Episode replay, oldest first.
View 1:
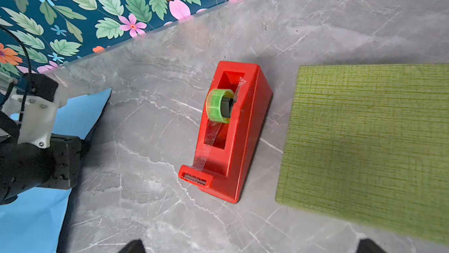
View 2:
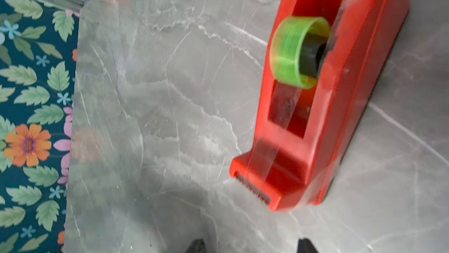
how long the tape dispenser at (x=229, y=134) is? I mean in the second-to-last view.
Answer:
The span of the tape dispenser at (x=229, y=134) along its longest direction is 5.7 inches.
